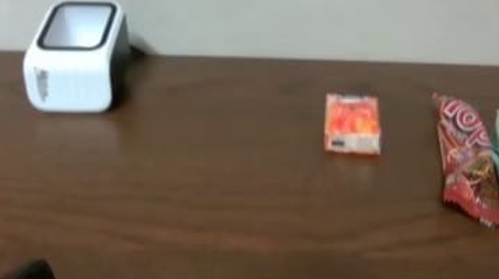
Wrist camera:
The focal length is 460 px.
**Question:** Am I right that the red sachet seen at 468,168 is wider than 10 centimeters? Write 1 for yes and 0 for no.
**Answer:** 0

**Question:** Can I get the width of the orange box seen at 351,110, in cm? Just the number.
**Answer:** 5.0

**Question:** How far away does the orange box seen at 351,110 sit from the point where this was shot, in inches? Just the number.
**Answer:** 17.4

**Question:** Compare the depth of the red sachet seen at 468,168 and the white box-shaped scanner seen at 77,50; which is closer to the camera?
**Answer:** red sachet

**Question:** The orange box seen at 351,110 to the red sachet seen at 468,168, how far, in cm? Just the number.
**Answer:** 12.0

